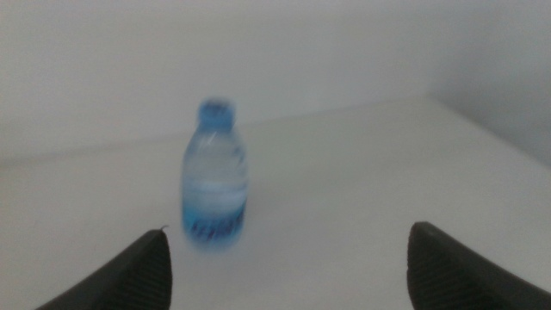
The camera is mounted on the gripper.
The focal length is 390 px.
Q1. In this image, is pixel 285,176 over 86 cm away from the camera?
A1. Nope

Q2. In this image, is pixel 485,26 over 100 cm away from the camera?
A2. Nope

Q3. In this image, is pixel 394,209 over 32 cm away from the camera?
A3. Yep

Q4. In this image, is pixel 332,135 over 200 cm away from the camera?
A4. Nope

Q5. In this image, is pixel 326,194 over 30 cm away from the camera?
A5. Yep

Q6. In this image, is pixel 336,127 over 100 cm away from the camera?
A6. Nope

